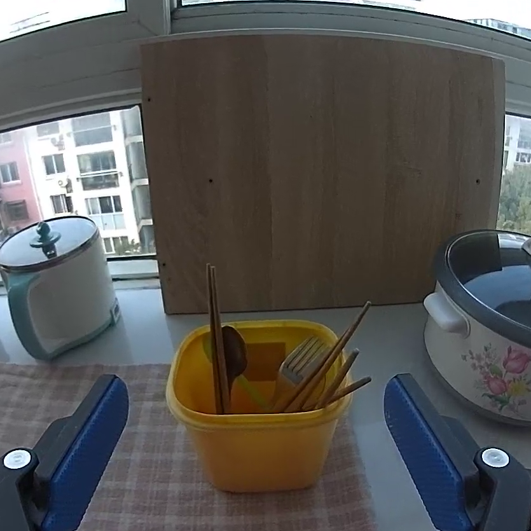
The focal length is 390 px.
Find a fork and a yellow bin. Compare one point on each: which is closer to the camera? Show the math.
Fork: at (297, 365), depth ≈ 34.3 cm
Yellow bin: at (248, 451), depth ≈ 28.9 cm
Comparison: 28.9 < 34.3
Answer: yellow bin
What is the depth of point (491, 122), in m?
0.498
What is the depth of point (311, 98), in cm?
49.0
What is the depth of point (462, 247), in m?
0.470
